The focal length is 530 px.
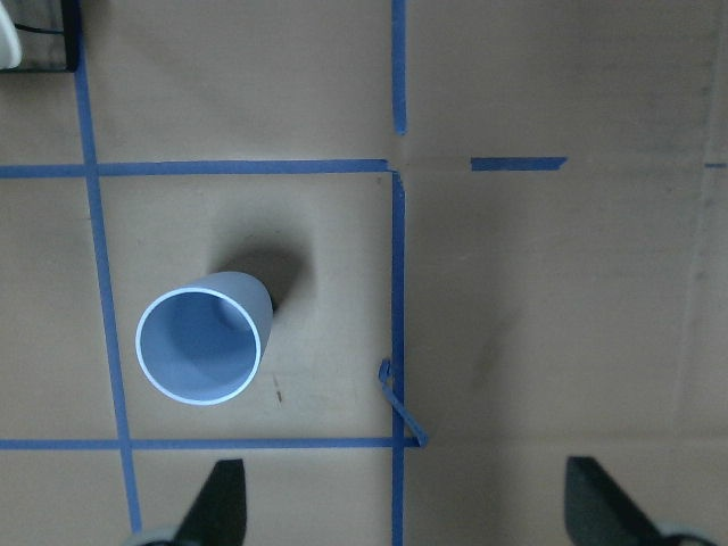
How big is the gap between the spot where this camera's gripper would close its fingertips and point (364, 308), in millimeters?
274

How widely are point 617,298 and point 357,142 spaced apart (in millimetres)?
244

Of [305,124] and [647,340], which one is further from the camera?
[647,340]

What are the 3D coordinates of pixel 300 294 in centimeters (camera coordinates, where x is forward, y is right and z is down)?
(43.1, -5.6, 1.8)

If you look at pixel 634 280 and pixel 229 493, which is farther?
pixel 634 280

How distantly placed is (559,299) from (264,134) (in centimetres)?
26.9

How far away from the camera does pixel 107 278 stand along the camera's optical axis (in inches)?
16.87

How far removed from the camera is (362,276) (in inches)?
16.80

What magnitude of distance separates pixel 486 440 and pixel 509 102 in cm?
28.1

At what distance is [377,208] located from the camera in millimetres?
414

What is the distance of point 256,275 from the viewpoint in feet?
1.403

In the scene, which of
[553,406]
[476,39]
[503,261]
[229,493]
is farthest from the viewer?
[553,406]

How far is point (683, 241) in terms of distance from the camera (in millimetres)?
417

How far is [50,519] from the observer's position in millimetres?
479

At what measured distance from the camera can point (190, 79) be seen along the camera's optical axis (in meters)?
0.394

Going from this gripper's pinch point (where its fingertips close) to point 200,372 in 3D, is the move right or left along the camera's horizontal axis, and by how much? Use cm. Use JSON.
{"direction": "left", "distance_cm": 13.0}

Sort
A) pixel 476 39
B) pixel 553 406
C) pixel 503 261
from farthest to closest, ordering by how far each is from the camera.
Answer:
pixel 553 406, pixel 503 261, pixel 476 39

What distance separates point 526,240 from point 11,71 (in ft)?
1.343

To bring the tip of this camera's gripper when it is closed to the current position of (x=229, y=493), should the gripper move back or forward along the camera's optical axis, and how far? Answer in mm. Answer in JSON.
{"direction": "back", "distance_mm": 31}

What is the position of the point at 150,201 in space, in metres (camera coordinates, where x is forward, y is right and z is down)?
(0.414, -0.172, -0.055)

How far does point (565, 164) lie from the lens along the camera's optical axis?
405 millimetres

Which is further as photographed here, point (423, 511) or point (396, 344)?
point (423, 511)

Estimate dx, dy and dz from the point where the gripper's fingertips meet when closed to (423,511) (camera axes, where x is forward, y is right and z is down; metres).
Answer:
(0.314, 0.037, 0.157)

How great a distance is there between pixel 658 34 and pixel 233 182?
13.19 inches

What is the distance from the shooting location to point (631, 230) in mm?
416

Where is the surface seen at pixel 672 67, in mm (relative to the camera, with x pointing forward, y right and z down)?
(389, 225, -152)

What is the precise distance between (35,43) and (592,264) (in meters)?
0.453
